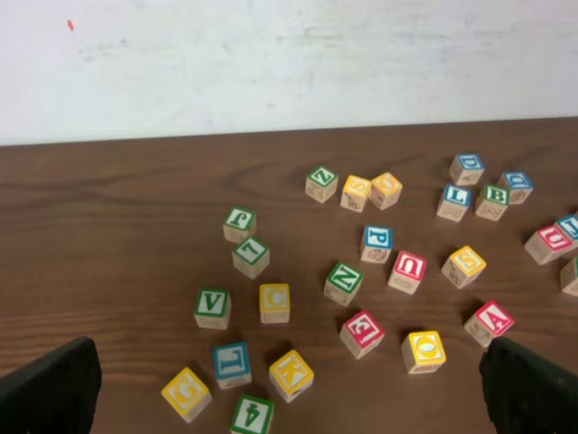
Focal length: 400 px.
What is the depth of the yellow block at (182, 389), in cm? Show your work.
Physical size ≈ 3.0 cm
Opposite edges: (172, 379), (197, 403)
Apparent size = √((197 − 172)² + (403 − 379)²) = 35 px
Depth = focal length × physical size ÷ apparent size = 400 × 3.0 ÷ 35 = 34.3 cm
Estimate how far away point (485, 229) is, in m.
0.496
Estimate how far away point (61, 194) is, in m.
0.512
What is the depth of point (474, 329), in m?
0.403
